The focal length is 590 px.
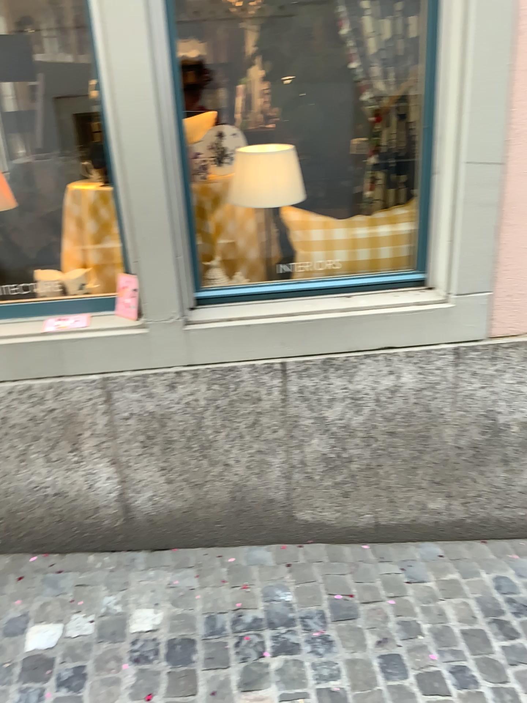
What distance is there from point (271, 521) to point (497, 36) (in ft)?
5.95

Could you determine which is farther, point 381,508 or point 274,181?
point 381,508

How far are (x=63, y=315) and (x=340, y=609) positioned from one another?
140cm

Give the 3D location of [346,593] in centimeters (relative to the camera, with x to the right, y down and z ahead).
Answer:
(29, 88, 206)

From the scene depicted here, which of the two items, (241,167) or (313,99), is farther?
(313,99)

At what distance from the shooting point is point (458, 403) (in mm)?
2145

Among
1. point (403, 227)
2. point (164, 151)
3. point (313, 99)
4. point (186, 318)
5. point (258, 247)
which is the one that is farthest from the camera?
point (313, 99)

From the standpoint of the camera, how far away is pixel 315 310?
205 cm

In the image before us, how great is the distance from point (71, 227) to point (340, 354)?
1238mm

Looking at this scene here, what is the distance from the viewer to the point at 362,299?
2.10m

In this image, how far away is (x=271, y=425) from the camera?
83.3 inches

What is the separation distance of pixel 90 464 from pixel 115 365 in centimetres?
39

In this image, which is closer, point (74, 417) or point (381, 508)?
point (74, 417)

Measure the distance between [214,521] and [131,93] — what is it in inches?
60.1

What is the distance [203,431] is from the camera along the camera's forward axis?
210cm

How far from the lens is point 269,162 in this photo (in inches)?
81.5

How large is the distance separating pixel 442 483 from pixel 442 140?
4.12ft

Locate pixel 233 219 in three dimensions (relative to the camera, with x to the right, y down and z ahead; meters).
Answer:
(-0.11, -0.48, 2.26)

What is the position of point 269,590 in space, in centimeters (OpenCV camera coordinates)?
(2, 87, 206)

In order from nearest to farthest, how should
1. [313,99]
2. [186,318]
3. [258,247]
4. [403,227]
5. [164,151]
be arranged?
[164,151] → [186,318] → [403,227] → [258,247] → [313,99]

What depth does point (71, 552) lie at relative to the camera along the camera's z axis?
221cm

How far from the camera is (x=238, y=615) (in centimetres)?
195

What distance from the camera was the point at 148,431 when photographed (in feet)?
6.85
